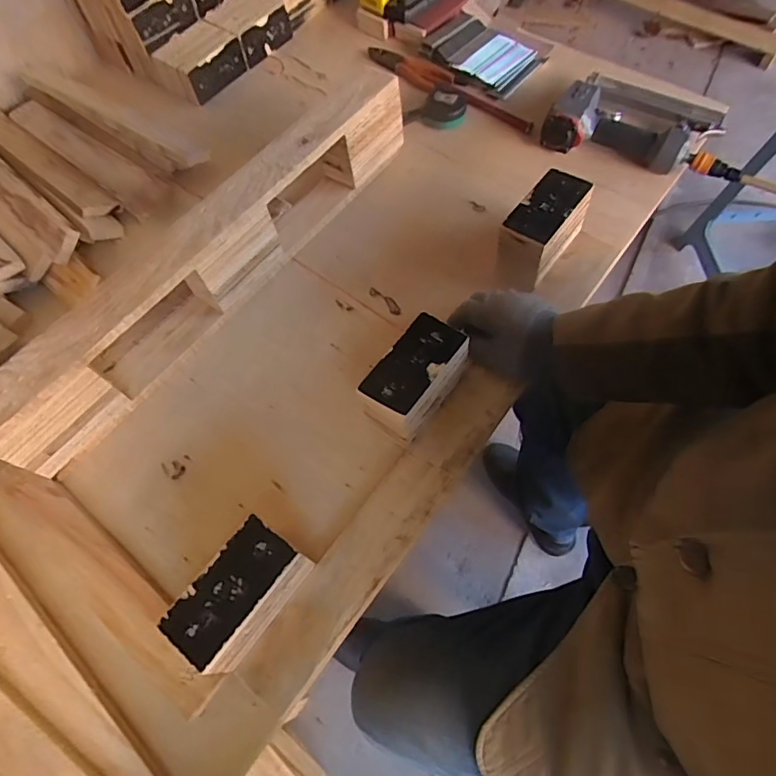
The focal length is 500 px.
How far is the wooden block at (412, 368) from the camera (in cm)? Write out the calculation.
Endpoints: (454, 328), (377, 421)
Physical span ≈ 12.8 cm
Apparent span = sqrt((454 - 377)^2 + (421 - 328)^2) = 121 px
Distance from the camera = focal length * physical span / apparent span = 500 * 12.8 / 121 = 52.9 cm
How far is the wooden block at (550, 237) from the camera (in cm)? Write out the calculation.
Endpoints: (584, 179), (501, 283)
Physical span ≈ 17.0 cm
Apparent span = sqrt((584 - 501)^2 + (283 - 179)^2) = 133 px
Distance from the camera = focal length * physical span / apparent span = 500 * 17.0 / 133 = 63.9 cm
